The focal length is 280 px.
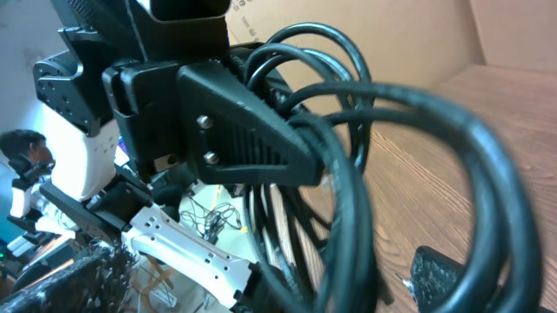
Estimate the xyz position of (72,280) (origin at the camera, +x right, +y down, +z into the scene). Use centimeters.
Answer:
(-4.9, 3.0, 6.7)

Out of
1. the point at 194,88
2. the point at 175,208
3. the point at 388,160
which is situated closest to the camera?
the point at 194,88

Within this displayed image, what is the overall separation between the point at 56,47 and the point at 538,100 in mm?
3886

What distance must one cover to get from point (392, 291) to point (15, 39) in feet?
13.317

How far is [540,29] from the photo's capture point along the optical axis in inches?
25.33

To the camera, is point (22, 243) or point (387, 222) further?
point (22, 243)

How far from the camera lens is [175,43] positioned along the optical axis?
5.54 inches

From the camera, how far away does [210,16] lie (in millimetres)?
144

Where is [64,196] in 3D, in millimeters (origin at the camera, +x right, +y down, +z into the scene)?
(-288, 57, 381)

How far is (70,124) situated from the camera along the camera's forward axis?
270 millimetres

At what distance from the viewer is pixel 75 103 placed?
0.229 meters

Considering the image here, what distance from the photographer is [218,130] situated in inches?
5.53

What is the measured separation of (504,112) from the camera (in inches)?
25.58

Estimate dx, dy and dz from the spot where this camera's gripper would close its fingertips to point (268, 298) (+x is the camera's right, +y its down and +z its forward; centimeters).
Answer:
(-1.1, 17.7, 32.0)

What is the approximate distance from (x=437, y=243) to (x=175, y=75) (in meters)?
0.522

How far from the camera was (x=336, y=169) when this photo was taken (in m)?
0.097

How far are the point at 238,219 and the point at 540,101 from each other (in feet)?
7.961

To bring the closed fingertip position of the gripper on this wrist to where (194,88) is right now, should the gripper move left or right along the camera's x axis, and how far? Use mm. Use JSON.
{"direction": "left", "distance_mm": 38}

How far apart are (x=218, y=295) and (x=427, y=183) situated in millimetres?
479

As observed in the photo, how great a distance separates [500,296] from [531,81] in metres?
0.869

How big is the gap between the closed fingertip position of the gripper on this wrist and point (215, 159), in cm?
7.1

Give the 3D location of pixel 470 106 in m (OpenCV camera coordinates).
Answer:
(0.510, -0.128, 0.736)

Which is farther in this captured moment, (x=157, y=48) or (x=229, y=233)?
(x=229, y=233)

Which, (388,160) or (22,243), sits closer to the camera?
(388,160)

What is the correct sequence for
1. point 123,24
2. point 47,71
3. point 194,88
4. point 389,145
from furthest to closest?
1. point 389,145
2. point 47,71
3. point 123,24
4. point 194,88

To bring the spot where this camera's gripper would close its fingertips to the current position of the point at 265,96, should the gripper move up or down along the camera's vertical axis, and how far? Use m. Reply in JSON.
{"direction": "up", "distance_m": 0.064}

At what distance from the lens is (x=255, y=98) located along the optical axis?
0.127m
